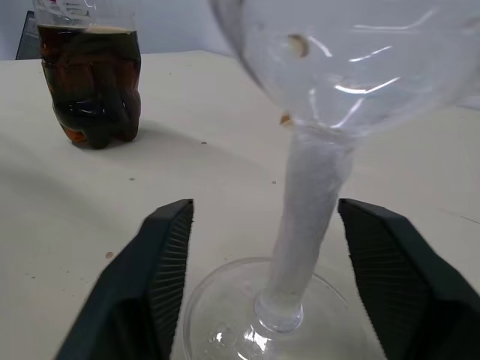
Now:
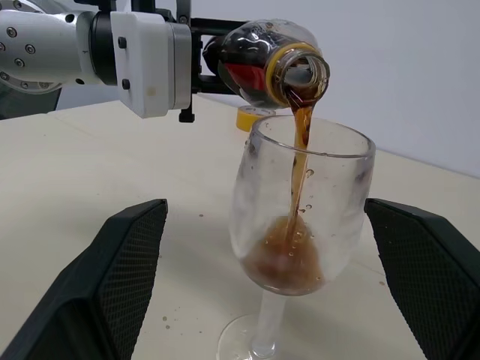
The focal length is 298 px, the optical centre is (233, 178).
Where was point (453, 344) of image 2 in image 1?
on the gripper
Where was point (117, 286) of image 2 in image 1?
on the gripper
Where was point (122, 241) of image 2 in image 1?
on the gripper
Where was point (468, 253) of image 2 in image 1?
on the gripper
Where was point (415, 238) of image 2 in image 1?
on the gripper
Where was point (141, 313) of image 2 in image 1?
on the gripper
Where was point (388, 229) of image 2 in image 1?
on the gripper
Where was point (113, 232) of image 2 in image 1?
on the gripper
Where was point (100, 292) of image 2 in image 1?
on the gripper
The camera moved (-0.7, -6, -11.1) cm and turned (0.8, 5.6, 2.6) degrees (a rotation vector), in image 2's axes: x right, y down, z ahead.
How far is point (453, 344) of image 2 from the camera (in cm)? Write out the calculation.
Same point in image 1: it moves with the camera, so can't triangulate
Depth by eye ≈ 6.2 cm
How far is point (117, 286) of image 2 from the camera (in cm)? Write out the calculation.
Same point in image 1: it moves with the camera, so can't triangulate
Depth by eye ≈ 6.4 cm
